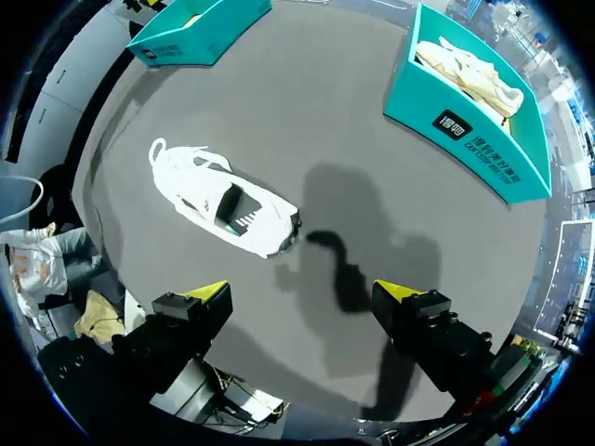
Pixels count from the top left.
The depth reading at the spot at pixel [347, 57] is 31 cm.
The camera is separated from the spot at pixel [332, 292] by 29 cm.
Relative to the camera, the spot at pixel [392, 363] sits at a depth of 27 cm.
